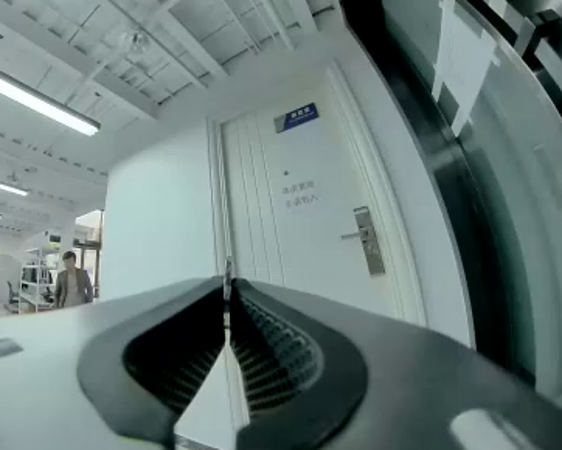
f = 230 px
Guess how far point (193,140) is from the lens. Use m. 1.682 metres
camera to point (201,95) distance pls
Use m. 1.728 metres
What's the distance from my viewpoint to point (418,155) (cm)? 108.0 centimetres
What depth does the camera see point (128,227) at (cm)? 188.9 centimetres
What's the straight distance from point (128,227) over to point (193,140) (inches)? 40.3 inches
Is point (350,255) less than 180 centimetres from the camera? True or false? True
